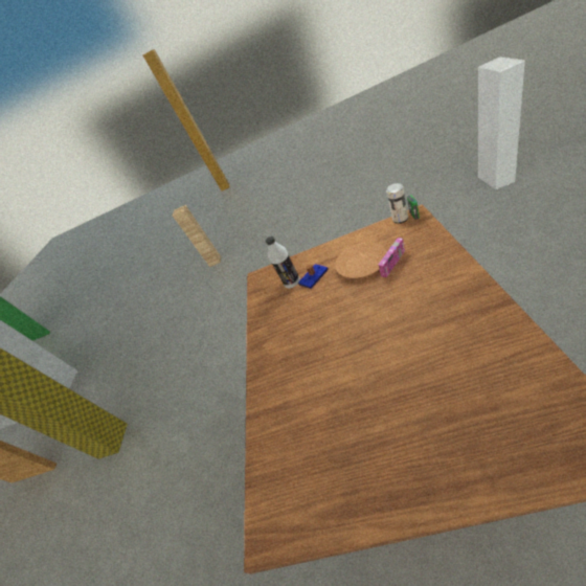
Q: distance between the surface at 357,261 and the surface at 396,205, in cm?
23.1
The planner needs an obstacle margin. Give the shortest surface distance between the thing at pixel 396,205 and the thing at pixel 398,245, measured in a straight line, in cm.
14.3
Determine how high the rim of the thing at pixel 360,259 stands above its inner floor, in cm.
1.8
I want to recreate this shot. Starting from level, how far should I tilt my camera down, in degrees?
39
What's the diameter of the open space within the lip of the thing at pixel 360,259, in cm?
17.1
